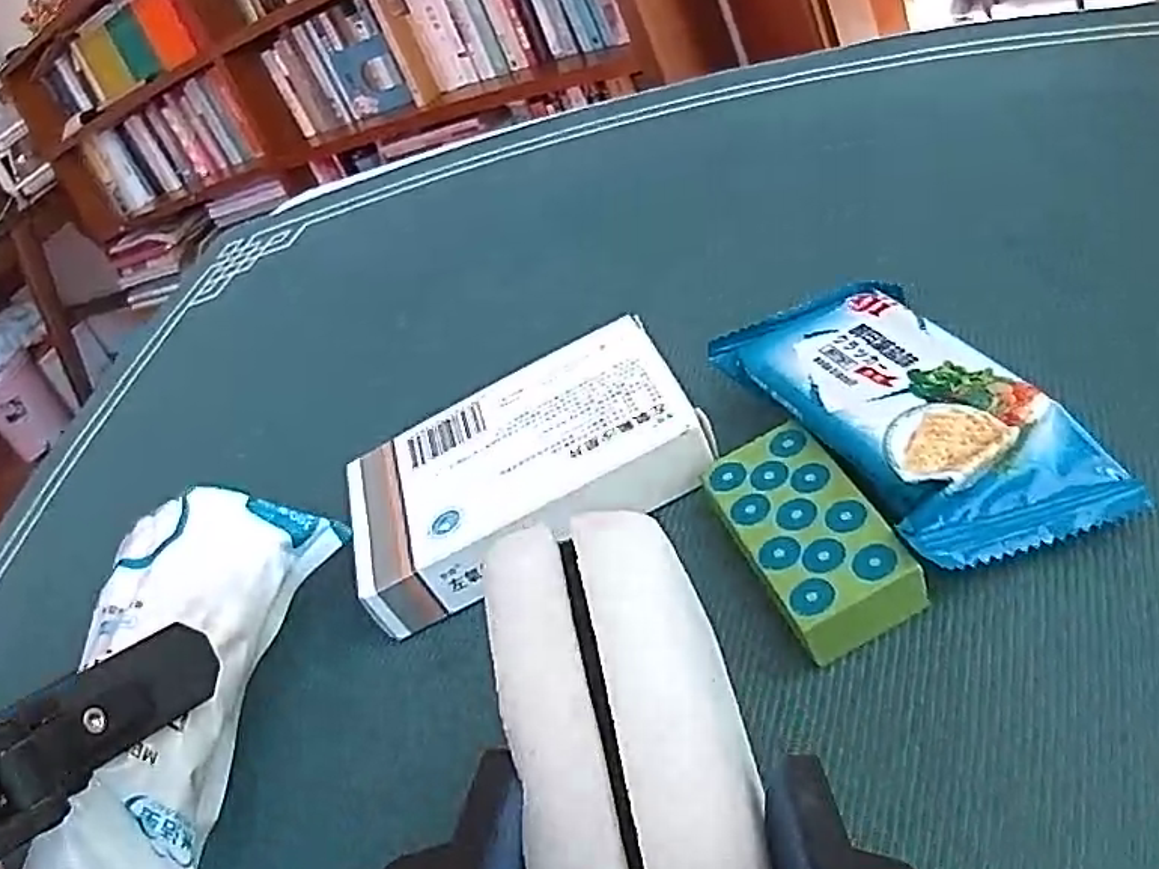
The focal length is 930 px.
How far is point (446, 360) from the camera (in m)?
0.344
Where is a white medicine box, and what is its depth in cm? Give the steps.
Position in the image: (524, 466)
Endpoints: (356, 558), (682, 389)
Size in pixels = √((682 - 356)² + (558 - 389)²) = 367 px
True size ≈ 10.1 cm
Depth = focal length × true size / size in pixels = 930 × 10.1 / 367 = 25.6 cm
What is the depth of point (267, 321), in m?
0.446
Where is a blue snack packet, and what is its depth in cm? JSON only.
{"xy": [930, 420], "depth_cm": 20.2}
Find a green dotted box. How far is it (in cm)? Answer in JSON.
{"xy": [810, 541], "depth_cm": 20.2}
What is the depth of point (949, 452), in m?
0.193
